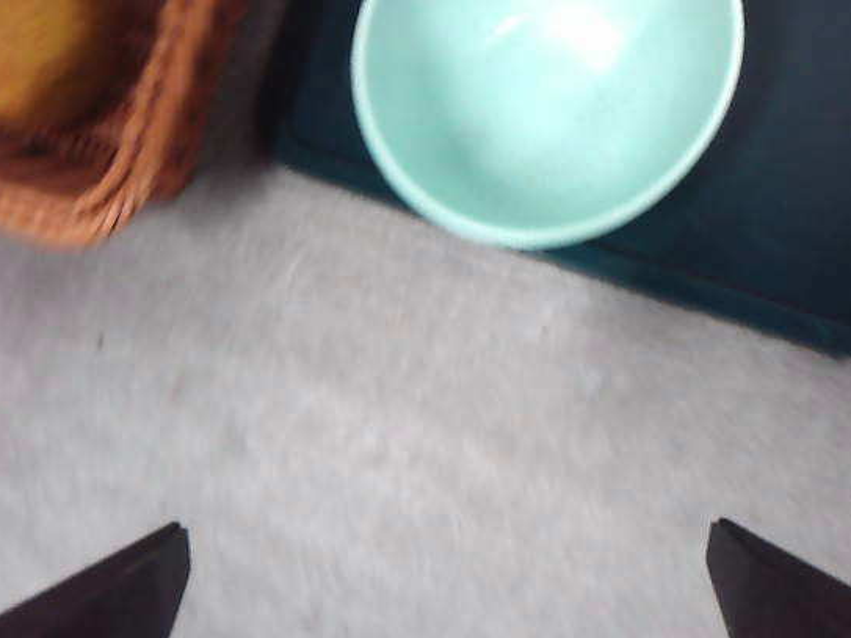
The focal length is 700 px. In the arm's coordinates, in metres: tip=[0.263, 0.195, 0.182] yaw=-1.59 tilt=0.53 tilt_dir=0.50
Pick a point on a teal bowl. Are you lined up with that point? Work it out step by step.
Teal bowl: pixel (532, 124)
Where the gripper would land: (561, 485)
Gap right in the image ≈ -0.010 m
Gap up in the image ≈ 0.138 m
Image right, in the arm's axes = (cos(yaw), sin(yaw)) = (cos(-1.59), sin(-1.59)) = (-0.019, -1.000)
Image up, in the arm's axes = (-sin(yaw), cos(yaw)) = (1.000, -0.019)
Move = gap right × image right + gap up × image up = -0.010 × (-0.019, -1.000) + 0.138 × (1.000, -0.019) = (0.138, 0.007) m
Target = tip + move = (0.263, 0.195) + (0.138, 0.007) = (0.401, 0.202) m
Length of the move = √(0.138² + 0.007²) = 0.138 m
Lined up (within 0.02 m)? 0.138 ≥ 0.02, so no
